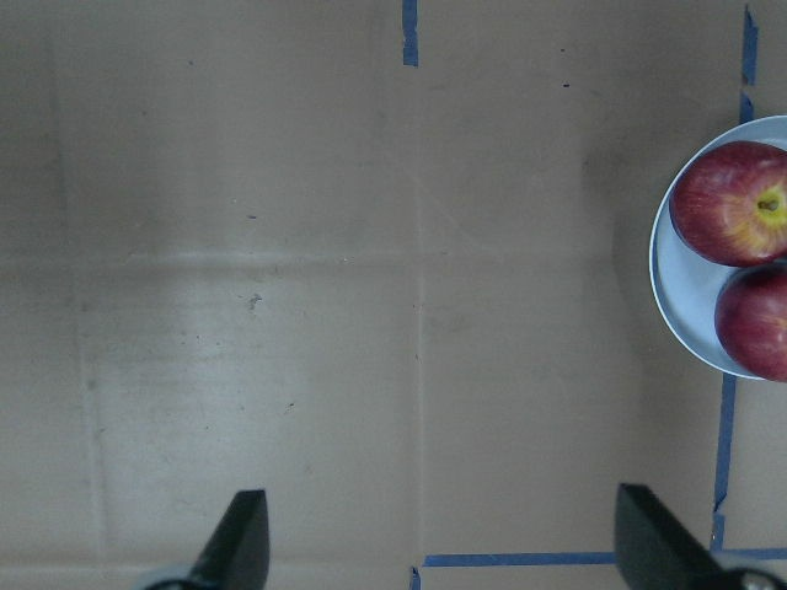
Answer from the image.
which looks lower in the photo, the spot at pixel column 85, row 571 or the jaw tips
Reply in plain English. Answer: The spot at pixel column 85, row 571 is lower in the photo.
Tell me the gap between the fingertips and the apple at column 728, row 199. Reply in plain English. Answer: The straight-line distance between the gripper tips and the apple at column 728, row 199 is 28.1cm.
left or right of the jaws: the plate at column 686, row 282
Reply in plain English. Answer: In the photo, the plate is found to the right of the gripper.
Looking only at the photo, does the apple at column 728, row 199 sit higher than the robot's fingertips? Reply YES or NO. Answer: YES.
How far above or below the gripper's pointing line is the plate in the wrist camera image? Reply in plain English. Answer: The TCP, moving up or down in the tool frame to center on the plate, needs to go 4.5cm up.
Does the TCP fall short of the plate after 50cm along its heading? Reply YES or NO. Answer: NO
